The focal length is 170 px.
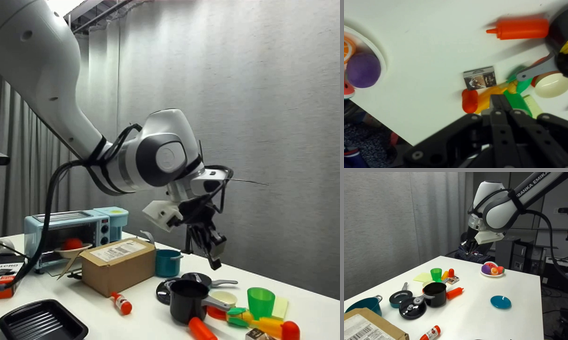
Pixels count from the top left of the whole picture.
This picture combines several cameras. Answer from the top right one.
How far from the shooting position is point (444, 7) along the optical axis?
0.327 metres

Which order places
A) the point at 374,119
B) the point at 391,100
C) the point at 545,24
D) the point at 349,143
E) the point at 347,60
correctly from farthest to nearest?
the point at 374,119
the point at 349,143
the point at 391,100
the point at 347,60
the point at 545,24

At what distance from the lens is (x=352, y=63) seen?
1.212 ft

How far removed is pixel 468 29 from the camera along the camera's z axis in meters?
0.354

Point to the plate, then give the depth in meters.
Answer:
(376, 49), 0.393 meters

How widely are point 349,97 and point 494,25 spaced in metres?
0.417

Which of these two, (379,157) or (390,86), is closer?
(390,86)

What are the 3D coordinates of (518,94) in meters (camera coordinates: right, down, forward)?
(0.157, 0.026, 0.421)

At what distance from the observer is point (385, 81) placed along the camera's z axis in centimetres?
46.2

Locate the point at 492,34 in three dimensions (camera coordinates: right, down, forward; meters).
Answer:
(0.077, -0.105, 0.358)

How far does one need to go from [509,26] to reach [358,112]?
80.7cm

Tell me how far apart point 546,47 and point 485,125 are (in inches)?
12.66

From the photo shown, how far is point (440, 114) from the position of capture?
55.0 cm

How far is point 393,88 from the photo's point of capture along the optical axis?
47.9 centimetres

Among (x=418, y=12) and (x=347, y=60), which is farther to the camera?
(x=347, y=60)

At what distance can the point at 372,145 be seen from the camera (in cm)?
80.4

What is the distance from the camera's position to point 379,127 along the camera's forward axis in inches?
35.55

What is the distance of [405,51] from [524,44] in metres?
0.268
